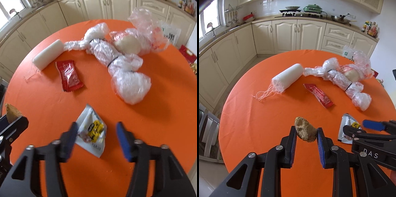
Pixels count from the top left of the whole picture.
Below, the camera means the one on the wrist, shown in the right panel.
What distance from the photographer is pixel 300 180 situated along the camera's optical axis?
0.121 meters

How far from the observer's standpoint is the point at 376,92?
26.2 cm

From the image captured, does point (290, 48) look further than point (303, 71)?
Yes

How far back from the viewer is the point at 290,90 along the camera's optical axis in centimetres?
24.5

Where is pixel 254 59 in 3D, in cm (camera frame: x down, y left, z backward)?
(-77.5, 85.2, -161.8)

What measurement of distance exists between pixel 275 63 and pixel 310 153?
297 millimetres

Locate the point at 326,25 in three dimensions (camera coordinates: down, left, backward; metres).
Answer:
(-1.022, -0.360, -0.974)

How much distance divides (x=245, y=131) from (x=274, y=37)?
5.231 ft

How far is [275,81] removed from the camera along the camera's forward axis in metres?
0.211

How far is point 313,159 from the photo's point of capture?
0.489ft

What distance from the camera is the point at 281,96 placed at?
0.232m

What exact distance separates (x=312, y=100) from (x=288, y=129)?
3.63 inches

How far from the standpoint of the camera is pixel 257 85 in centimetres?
25.1

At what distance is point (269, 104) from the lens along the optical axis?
0.218 metres

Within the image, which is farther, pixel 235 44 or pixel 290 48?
pixel 290 48

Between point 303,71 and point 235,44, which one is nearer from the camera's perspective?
point 303,71

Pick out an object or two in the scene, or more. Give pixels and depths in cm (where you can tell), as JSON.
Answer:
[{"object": "metal rack", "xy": [201, 132]}, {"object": "stove counter", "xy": [301, 15]}, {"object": "round orange table", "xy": [248, 118], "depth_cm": 19.2}]

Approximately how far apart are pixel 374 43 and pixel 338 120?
1.524 metres
